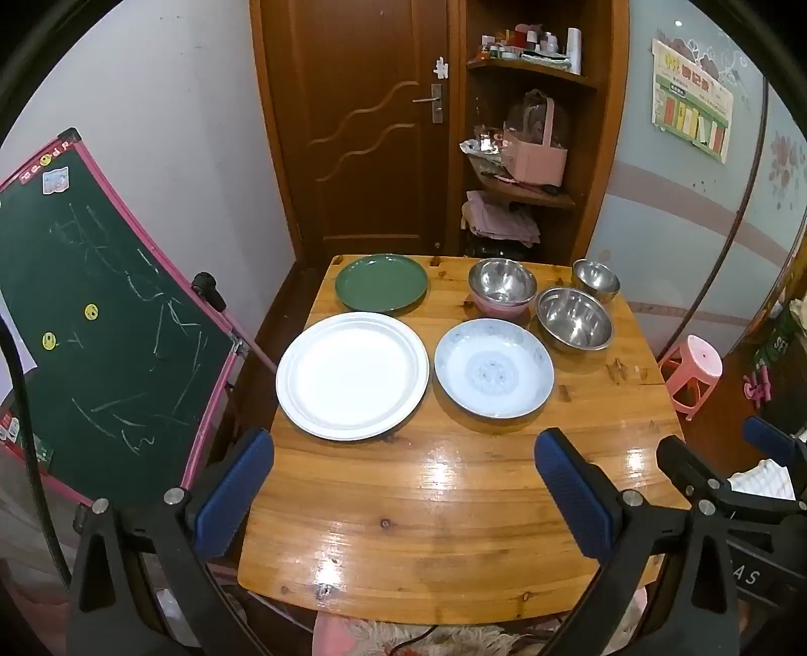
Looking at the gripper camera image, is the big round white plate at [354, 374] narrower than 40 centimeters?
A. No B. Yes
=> B
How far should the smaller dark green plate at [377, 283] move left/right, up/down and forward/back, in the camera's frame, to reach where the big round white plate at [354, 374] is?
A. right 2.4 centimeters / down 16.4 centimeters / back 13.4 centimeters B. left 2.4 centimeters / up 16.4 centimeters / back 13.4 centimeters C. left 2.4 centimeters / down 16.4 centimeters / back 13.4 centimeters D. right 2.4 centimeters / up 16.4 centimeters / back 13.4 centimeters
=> C
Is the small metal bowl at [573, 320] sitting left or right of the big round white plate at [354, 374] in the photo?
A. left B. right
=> B
